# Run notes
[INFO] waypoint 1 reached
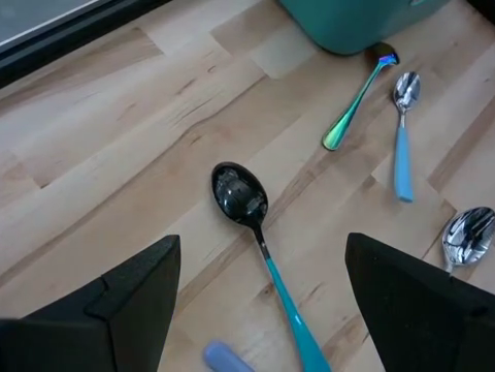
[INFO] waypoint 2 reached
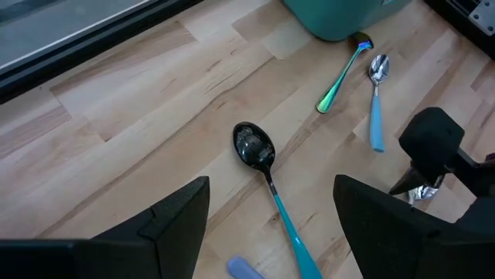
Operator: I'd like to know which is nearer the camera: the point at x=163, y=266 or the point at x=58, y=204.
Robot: the point at x=163, y=266
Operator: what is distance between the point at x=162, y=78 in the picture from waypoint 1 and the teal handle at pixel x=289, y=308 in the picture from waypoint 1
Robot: about 233mm
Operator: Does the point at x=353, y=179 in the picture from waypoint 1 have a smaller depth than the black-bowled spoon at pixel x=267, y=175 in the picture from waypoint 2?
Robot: no
